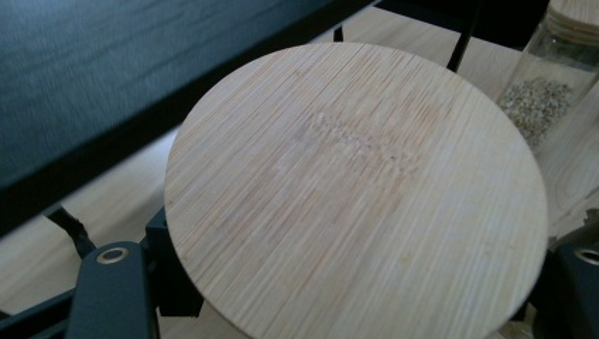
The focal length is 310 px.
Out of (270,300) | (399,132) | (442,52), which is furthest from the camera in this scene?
(442,52)

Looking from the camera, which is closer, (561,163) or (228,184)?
(228,184)

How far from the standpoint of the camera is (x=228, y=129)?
0.078 meters

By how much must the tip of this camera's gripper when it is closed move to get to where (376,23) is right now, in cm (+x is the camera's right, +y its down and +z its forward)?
(13.1, -27.6, 44.6)

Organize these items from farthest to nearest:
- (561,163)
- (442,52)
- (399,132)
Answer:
(442,52) → (561,163) → (399,132)

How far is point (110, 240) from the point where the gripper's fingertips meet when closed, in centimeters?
29.8

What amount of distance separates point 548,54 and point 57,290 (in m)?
0.484

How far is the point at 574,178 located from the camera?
0.318 metres

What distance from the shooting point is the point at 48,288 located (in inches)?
11.46

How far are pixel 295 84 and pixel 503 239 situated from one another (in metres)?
0.063

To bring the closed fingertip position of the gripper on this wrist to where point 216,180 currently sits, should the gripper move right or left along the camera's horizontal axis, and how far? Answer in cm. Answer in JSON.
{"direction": "left", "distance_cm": 2.9}

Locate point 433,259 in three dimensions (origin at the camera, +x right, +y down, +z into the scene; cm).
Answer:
(2.7, 1.8, 6.1)

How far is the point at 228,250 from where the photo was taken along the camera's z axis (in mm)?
62

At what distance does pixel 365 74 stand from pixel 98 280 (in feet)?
0.278

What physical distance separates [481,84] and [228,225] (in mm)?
475

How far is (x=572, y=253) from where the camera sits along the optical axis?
0.225ft

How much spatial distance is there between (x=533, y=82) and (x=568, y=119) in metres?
0.157

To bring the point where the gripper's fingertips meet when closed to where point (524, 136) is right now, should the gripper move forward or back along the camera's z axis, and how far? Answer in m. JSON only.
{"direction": "forward", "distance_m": 0.199}

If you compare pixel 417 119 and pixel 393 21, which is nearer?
pixel 417 119

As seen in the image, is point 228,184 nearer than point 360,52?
Yes

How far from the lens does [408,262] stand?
6.1 cm

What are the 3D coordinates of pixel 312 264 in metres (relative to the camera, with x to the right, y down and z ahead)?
(0.003, 0.019, 0.060)

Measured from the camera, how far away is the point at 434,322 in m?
0.055

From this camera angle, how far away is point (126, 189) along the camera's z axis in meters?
0.358

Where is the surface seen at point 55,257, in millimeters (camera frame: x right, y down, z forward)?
(-249, 90, 311)

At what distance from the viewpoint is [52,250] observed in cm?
31.6

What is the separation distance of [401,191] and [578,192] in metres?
0.351
